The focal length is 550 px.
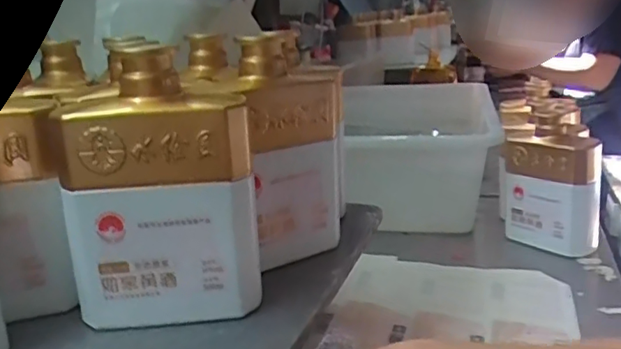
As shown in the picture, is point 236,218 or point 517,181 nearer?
point 236,218

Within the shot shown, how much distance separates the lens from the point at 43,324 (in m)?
0.350

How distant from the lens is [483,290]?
0.600m

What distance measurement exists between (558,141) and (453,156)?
0.402 ft

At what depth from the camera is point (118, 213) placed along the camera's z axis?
1.036 feet

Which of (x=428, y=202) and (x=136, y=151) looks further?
(x=428, y=202)

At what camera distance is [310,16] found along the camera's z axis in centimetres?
171.6

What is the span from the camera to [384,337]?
21.15 inches

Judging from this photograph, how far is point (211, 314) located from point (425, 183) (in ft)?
1.529

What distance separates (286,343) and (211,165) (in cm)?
11.2

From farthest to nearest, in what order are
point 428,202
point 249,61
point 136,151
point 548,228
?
point 428,202 → point 548,228 → point 249,61 → point 136,151

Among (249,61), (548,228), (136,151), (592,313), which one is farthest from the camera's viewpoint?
(548,228)

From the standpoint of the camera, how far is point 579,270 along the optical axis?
62.8cm

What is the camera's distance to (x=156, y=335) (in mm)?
330

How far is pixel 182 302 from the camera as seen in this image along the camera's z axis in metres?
0.336

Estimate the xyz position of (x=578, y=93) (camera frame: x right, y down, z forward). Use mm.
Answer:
(872, -265, 1794)

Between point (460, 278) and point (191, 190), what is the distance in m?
0.412

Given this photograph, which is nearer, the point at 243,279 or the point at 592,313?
the point at 243,279

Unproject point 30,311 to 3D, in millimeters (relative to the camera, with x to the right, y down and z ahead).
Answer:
(-179, 88, 352)

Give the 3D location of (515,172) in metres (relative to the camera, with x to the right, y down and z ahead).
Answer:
(0.251, -0.002, 0.675)

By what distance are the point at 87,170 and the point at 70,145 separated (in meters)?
0.016

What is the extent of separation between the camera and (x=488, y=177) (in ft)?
3.093

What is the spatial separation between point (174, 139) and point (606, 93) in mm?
1707
